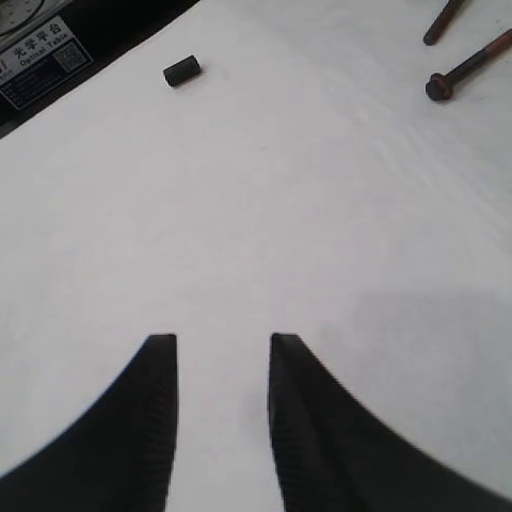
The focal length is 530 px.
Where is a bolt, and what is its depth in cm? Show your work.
Location: (438, 88)
Opposite edges: (429, 96), (508, 29)
Size in pixels = sqrt((508 - 429)**2 + (96 - 29)**2) = 104 px
Physical size ~ 7.3 cm
Distance from the camera = focal length * physical size / size in pixels = 530 * 7.3 / 104 = 37.2 cm
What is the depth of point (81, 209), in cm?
49.4
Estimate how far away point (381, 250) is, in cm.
33.8
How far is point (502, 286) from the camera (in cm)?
29.4
